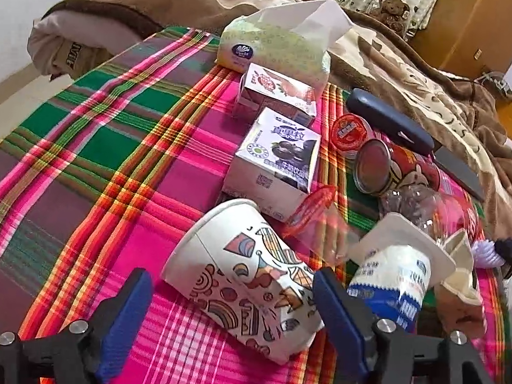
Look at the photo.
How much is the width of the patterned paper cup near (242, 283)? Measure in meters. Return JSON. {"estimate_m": 0.054}
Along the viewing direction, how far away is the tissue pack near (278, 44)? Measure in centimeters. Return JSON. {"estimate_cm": 27.5}
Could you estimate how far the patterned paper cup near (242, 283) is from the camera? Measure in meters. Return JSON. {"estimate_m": 0.120}
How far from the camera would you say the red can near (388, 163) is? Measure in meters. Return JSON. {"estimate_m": 0.195}
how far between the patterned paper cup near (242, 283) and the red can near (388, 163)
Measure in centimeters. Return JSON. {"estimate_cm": 15.8}
